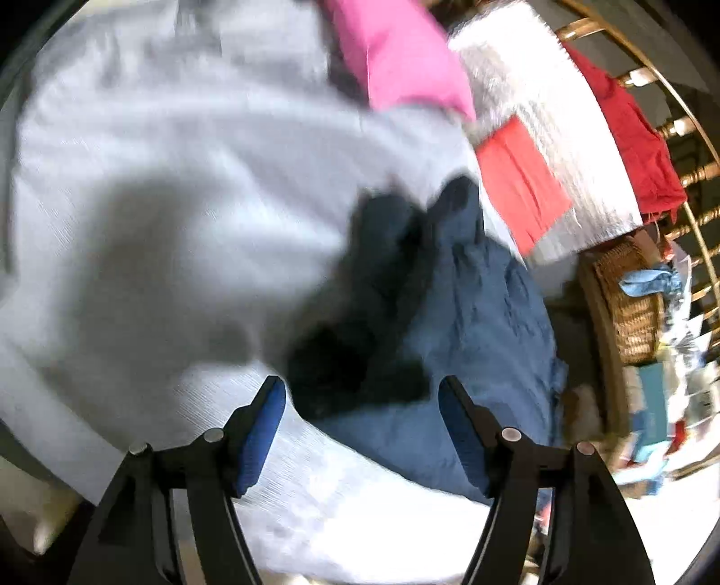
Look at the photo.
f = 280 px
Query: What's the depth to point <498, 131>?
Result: About 69.4 cm.
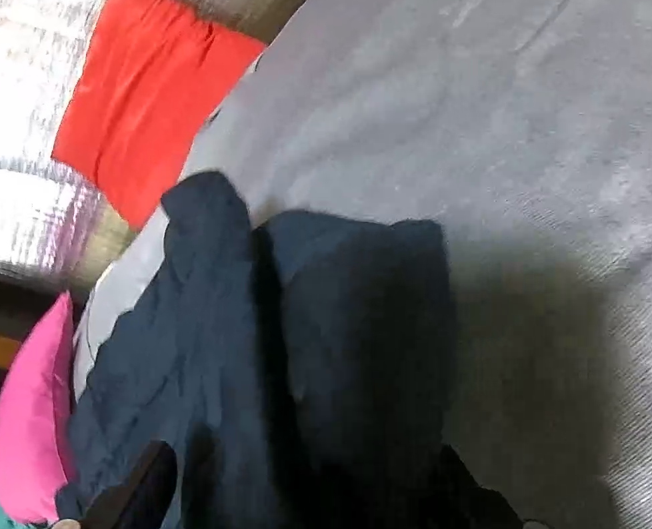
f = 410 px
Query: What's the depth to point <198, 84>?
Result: About 57.2 cm.
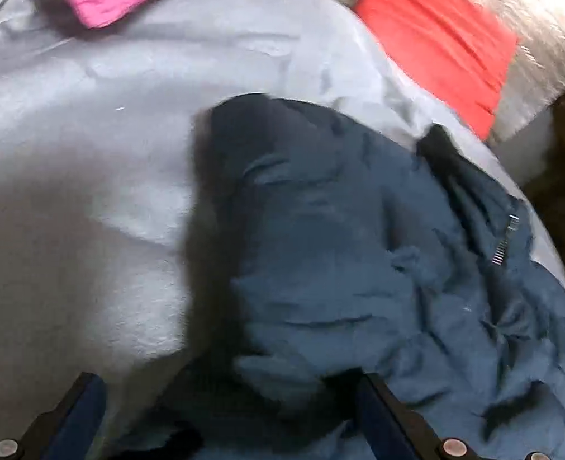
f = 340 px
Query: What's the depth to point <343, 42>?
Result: About 38.4 cm.
